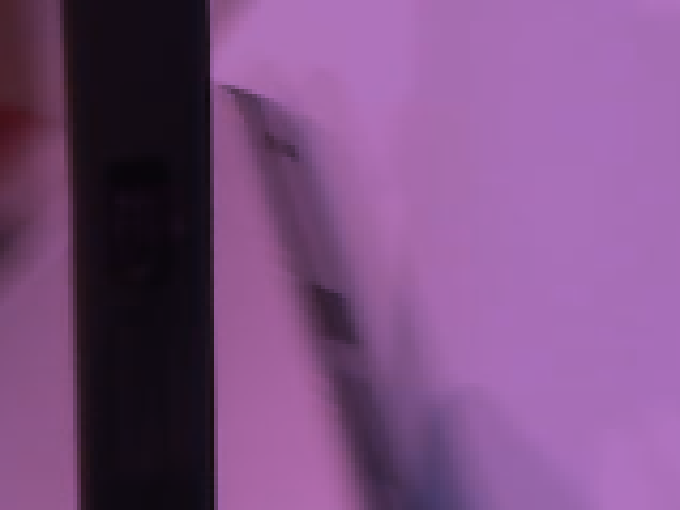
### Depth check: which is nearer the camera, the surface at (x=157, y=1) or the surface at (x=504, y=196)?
The surface at (x=157, y=1).

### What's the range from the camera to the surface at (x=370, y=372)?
25.3 centimetres.

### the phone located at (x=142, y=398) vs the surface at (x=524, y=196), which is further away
The surface at (x=524, y=196).

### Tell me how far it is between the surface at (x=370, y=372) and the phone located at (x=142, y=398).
17.1 centimetres.

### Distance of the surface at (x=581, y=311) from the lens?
21.7 centimetres.

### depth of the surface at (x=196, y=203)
8.5 centimetres.

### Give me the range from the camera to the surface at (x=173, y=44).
8.4 centimetres.

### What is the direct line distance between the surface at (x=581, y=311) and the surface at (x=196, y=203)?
14.4 centimetres.

